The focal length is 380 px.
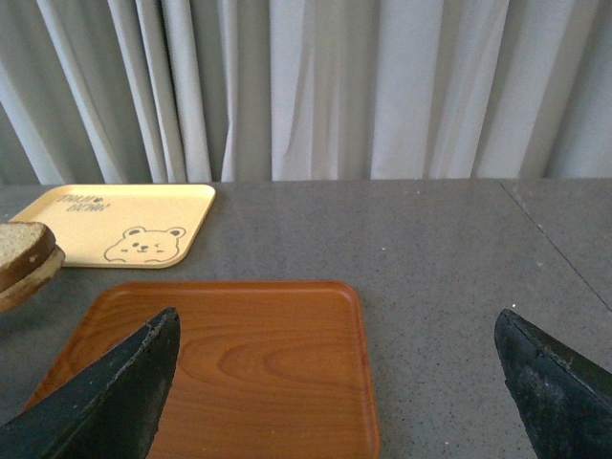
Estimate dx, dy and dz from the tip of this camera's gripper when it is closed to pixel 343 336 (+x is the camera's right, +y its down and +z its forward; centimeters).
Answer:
(3.2, 8.6, 30.2)

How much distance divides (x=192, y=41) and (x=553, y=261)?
60.8 cm

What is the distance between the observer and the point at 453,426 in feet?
1.062

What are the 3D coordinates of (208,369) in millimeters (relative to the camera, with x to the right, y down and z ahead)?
(-95, 132, 370)

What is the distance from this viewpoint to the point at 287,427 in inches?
12.64

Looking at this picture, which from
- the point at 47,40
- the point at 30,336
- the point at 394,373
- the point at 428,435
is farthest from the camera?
the point at 47,40

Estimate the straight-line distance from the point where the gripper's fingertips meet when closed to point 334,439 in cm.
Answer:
25.8

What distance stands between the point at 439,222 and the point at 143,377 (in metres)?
0.566

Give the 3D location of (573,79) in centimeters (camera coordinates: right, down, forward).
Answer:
(44.0, -25.4, 62.1)

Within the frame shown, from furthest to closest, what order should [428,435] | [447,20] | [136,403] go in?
1. [447,20]
2. [428,435]
3. [136,403]

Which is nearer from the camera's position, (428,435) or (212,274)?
(428,435)

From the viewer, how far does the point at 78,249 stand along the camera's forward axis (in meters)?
0.548

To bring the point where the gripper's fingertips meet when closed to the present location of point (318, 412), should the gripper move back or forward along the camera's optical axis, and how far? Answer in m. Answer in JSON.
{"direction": "forward", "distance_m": 0.232}

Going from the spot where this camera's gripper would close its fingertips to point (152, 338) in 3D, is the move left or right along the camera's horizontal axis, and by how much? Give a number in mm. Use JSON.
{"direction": "left", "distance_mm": 42}

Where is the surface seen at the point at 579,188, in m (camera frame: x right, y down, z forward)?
(0.490, -0.081, 0.678)

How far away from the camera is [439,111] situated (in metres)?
0.624

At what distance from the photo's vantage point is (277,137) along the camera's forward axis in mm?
658

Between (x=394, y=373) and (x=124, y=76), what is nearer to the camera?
(x=394, y=373)

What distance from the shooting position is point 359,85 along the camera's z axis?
2.063ft

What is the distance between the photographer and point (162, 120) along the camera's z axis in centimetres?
64.2

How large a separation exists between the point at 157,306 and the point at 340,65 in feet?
1.458

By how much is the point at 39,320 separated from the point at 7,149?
45.7cm

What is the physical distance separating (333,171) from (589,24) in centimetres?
44.6

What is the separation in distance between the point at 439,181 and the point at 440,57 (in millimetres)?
222

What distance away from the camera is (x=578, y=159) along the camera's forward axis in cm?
67.8

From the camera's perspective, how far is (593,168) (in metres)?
0.671
